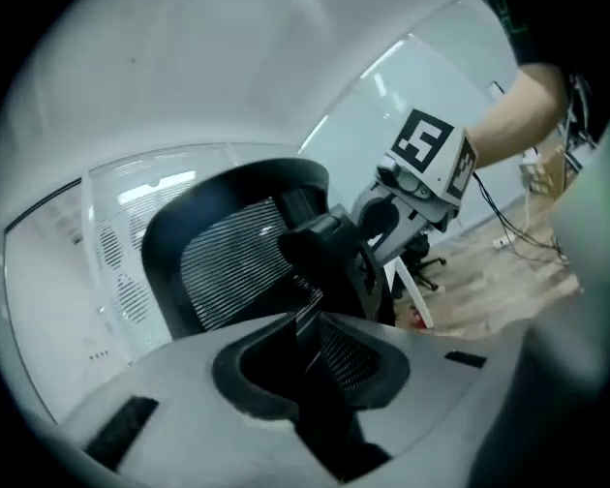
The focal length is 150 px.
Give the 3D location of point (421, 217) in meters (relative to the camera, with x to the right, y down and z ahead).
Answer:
(0.131, -0.030, 0.137)

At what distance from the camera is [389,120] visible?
1.344m

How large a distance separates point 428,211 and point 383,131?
211.6 cm

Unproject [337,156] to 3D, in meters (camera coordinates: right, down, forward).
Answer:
(0.477, -1.295, 1.937)

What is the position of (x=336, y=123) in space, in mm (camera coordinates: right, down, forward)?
(448, -1727, 1712)

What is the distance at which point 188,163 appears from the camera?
3.085 ft

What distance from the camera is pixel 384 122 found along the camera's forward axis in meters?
1.387

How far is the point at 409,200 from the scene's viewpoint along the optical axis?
0.143m

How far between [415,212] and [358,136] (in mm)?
2162

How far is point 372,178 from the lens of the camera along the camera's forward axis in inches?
71.36

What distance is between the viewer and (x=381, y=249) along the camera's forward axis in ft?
0.517

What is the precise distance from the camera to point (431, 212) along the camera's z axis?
0.416 ft

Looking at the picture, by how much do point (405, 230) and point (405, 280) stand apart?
0.956 metres

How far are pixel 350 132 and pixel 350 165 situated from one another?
1.531 ft

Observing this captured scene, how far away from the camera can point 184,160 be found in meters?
0.924

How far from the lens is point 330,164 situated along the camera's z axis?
204.7 centimetres
